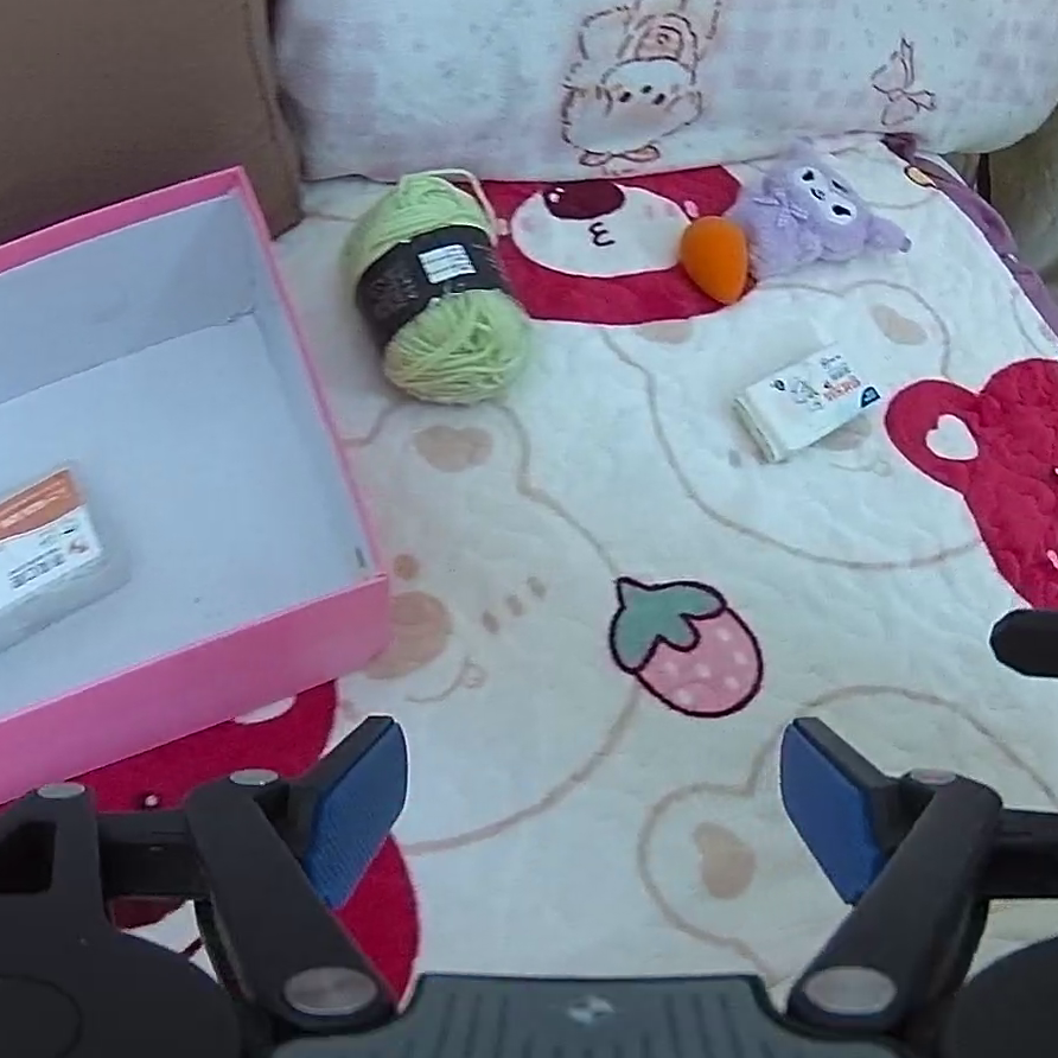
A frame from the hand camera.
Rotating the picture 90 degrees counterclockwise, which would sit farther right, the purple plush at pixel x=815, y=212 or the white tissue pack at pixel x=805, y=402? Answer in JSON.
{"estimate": "the white tissue pack"}
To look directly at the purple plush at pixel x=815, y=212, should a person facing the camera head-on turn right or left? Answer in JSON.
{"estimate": "left"}
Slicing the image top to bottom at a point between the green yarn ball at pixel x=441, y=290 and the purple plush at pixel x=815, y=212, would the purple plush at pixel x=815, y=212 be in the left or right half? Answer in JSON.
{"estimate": "right"}
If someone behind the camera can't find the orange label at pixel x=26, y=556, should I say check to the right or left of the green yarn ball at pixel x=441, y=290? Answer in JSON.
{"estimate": "left"}
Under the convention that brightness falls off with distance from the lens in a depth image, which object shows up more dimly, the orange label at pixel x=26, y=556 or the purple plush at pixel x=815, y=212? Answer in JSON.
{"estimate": "the purple plush"}
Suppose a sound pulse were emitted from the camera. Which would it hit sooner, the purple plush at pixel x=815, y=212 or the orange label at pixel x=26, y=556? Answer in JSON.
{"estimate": "the orange label"}
